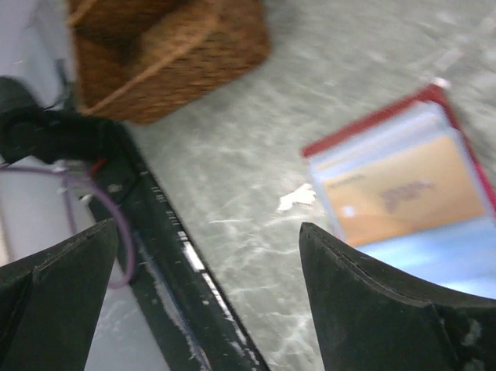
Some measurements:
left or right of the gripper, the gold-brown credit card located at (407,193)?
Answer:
Right.
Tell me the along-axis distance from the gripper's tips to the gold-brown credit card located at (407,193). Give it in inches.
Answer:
2 inches.
